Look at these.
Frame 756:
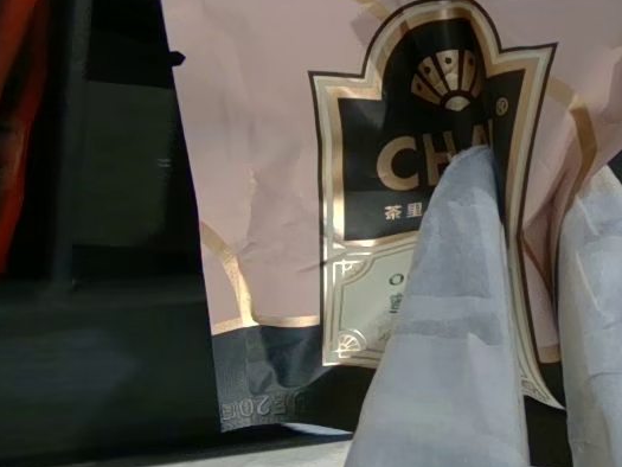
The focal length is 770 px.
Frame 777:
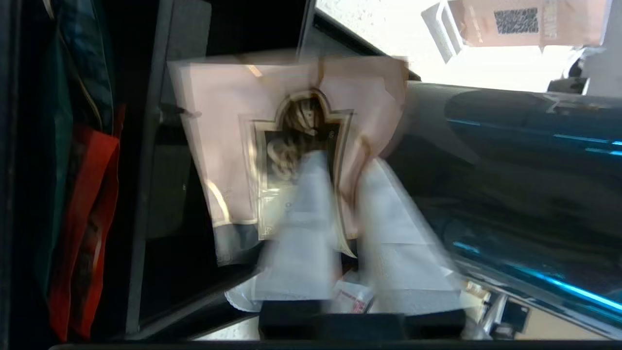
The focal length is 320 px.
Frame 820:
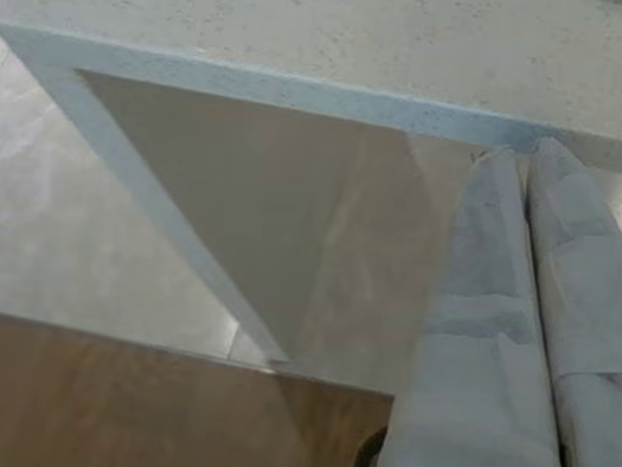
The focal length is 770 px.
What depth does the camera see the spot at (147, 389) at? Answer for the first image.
11.9 inches
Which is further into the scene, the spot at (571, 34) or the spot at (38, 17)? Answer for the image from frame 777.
The spot at (571, 34)
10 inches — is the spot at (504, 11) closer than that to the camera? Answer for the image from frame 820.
No
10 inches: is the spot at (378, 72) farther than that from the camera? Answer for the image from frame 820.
Yes
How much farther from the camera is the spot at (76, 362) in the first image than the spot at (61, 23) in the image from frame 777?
7.7 inches
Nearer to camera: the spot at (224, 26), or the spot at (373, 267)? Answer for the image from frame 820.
The spot at (224, 26)
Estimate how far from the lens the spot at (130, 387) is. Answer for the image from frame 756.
11.8 inches
